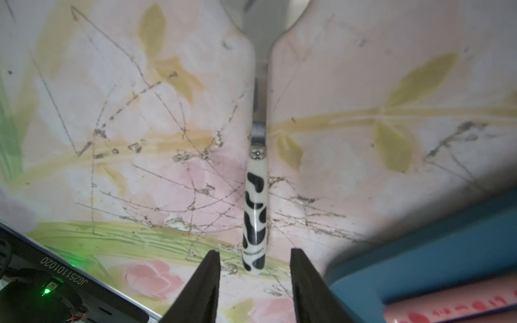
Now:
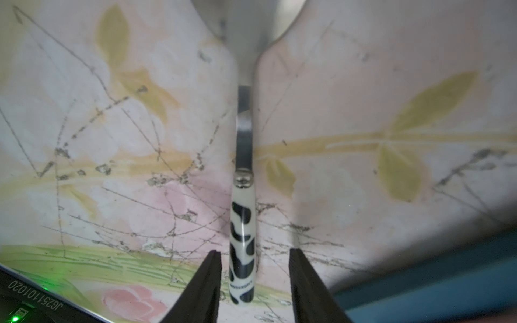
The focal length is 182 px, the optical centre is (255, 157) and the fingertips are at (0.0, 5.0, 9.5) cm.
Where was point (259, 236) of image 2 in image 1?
[270, 208]
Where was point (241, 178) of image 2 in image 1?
[256, 151]
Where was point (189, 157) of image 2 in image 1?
[210, 134]
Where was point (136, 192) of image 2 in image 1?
[162, 168]
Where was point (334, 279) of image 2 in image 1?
[337, 250]
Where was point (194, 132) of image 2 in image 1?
[215, 111]
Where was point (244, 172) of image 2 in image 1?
[258, 145]
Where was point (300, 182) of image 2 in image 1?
[307, 156]
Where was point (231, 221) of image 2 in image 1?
[246, 190]
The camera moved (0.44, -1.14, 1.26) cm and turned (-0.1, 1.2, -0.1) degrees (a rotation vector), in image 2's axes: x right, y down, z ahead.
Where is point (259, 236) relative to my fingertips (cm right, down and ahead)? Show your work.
Same point in image 1: (270, 208)
Lens distortion: small
Corrected for the turn = (270, 208) rotated by (0.1, -1.2, 0.1) degrees = (266, 208)
Disparity in y = 208 - 236 = -28 px
Pixels from centre = 208 - 157 = 51 px
Depth = (focal length · move down - pixels from centre · move ahead) / disparity = (182 · (-1.14) - 51 · 1.26) / (-28) = (-207.48 - 64.26) / (-28) = -271.74 / (-28) = 9.7 cm
Right of the camera ≈ 0.2 cm
Down from the camera ≈ 3.9 cm
From the fingertips = (right, down, depth) - fingertips = (0.2, 3.9, 9.7) - (0.0, 5.0, 9.5) = (0.2, -1.1, 0.2) cm
Between the fingers? maybe
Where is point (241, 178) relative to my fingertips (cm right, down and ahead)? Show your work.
Same point in image 1: (256, 151)
Lens distortion: small
Corrected for the turn = (256, 151) rotated by (0.1, -1.2, 0.1) degrees = (252, 151)
Disparity in y = 151 - 178 = -27 px
Pixels from centre = 151 - 157 = -6 px
Depth = (focal length · move down - pixels from centre · move ahead) / disparity = (182 · (-1.14) - (-6) · 1.26) / (-27) = (-207.48 - (-7.56)) / (-27) = -199.92 / (-27) = 7.4 cm
Right of the camera = (x - centre x) · depth / focal length = (241 - 255) · 7.4 / 182 = -0.6 cm
Down from the camera = (y - centre y) · depth / focal length = (178 - 157) · 7.4 / 182 = 0.9 cm
From the fingertips = (right, down, depth) - fingertips = (-0.6, 0.9, 7.4) - (0.0, 5.0, 9.5) = (-0.6, -4.1, -2.1) cm
Between the fingers? no
